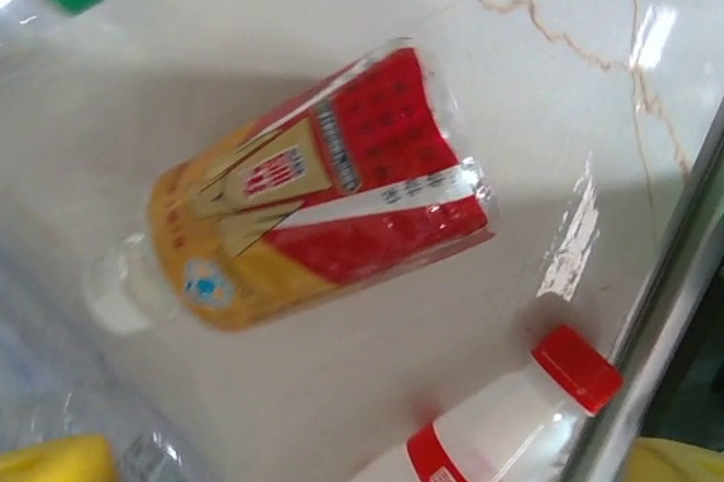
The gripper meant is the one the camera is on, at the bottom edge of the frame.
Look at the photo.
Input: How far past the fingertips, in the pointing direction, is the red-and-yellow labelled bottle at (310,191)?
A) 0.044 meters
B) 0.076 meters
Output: B)
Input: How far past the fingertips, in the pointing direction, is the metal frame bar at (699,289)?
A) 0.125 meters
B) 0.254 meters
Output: A)
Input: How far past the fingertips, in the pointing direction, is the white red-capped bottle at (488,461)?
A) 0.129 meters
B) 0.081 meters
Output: B)
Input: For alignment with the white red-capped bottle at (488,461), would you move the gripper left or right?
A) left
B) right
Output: B)
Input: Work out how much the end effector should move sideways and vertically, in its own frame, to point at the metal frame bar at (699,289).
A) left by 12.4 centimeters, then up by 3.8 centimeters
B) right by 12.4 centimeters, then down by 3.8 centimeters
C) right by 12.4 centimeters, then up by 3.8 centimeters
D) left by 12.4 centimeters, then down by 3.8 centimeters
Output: B)
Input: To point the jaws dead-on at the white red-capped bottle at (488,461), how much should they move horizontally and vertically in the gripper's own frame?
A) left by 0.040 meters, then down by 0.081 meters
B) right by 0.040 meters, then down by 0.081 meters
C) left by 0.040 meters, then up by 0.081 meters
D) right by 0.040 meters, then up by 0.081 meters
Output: B)
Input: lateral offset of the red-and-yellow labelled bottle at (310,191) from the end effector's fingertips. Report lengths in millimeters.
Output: left by 16 millimeters
